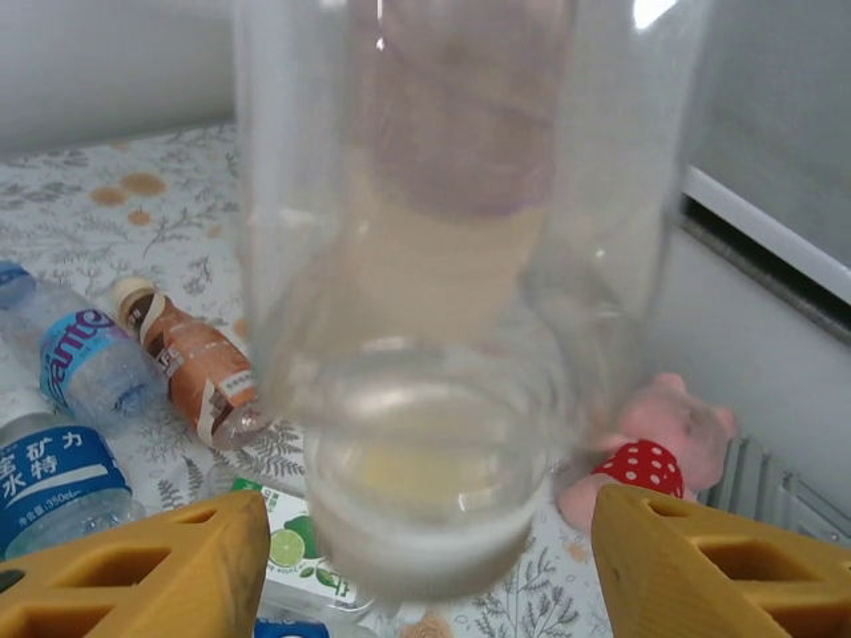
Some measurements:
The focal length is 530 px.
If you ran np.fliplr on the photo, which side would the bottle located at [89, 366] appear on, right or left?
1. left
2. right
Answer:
2
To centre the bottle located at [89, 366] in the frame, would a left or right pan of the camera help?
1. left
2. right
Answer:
1
